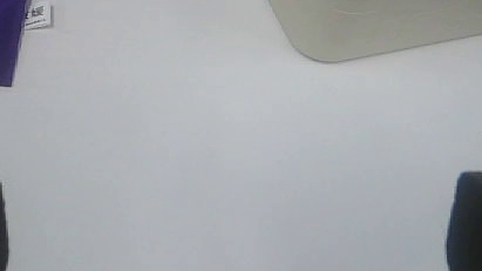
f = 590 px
In the pointing direction, the distance still to close between the jaws and the tag at pixel (38, 14) is 0.34 m.
I need to move sideways to line up with the tag at pixel (38, 14), and the move is 0.14 m to the left.
